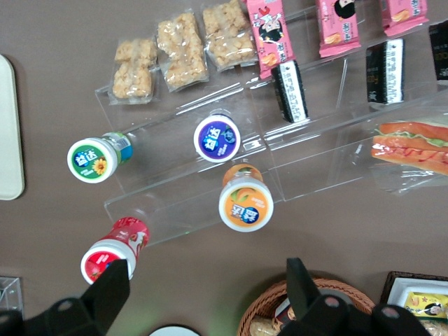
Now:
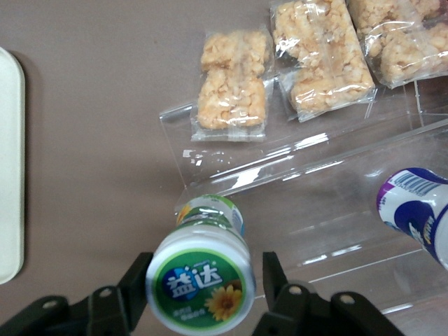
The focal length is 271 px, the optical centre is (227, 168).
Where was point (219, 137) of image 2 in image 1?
[125, 102]
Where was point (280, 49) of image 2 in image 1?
[160, 50]
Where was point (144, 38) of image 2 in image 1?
[84, 44]
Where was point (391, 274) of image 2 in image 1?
hidden
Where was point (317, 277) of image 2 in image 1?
[204, 190]
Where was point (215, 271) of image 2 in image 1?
[94, 153]
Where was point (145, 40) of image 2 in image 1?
[85, 45]
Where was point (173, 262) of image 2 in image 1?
[76, 150]
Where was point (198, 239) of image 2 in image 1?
[87, 139]
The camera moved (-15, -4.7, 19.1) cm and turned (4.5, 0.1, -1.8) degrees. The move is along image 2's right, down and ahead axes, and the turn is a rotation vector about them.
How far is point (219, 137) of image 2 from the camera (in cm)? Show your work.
In image 1: (125, 102)
Lens distortion: small
With the camera's turn undone = (125, 102) rotated by (-4.5, -0.1, 1.8) degrees = (128, 121)
Disparity in x = 128 - 219 = -91 px
Pixels from centre = 128 - 227 = -99 px
Depth = (focal length * move right - pixels from centre * move ahead) / disparity = (271 * (-15) - (-99) * 19.1) / (-91) = (-4065 - (-1890.9)) / (-91) = -2174.1 / (-91) = 23.9 cm
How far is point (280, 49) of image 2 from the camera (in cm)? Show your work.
In image 1: (160, 50)
Lens distortion: small
With the camera's turn undone = (160, 50) rotated by (-4.5, -0.1, 1.8) degrees = (165, 73)
Disparity in x = 165 - 280 = -115 px
Pixels from centre = 165 - 227 = -62 px
Depth = (focal length * move right - pixels from centre * move ahead) / disparity = (271 * (-15) - (-62) * 19.1) / (-115) = (-4065 - (-1184.2)) / (-115) = -2880.8 / (-115) = 25.1 cm
